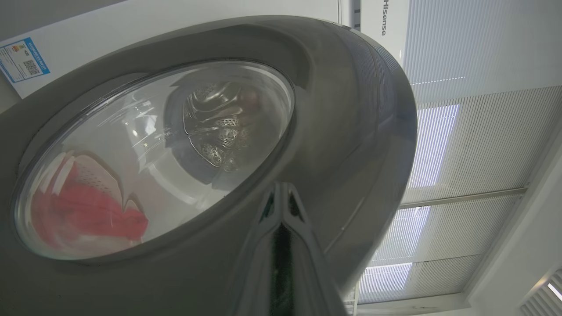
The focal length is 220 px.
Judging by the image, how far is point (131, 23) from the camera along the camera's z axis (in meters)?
0.353

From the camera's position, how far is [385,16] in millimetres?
377

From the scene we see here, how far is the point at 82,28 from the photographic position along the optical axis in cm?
35.2

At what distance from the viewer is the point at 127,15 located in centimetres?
34.4

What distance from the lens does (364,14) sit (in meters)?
0.369
